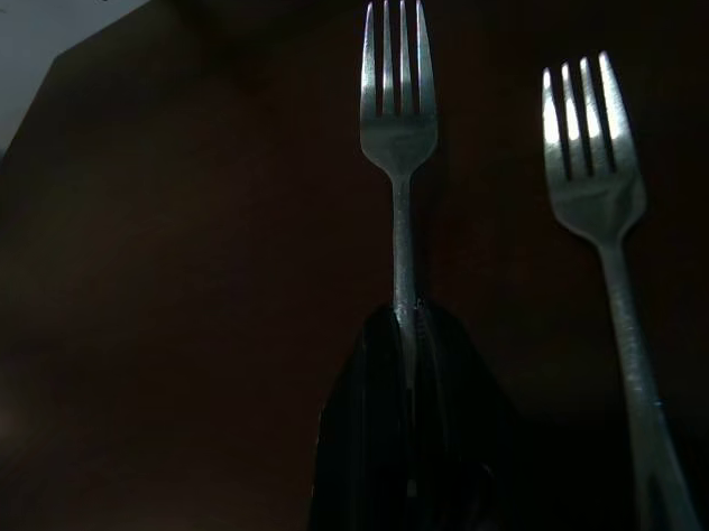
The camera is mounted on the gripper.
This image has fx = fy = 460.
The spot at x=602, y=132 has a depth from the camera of 11.9 centimetres.
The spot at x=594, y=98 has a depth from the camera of 12.5 centimetres.
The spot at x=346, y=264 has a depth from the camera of 13.8 centimetres.
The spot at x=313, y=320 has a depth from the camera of 13.7 centimetres.
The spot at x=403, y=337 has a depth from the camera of 10.2 centimetres.
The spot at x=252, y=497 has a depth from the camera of 12.2 centimetres.
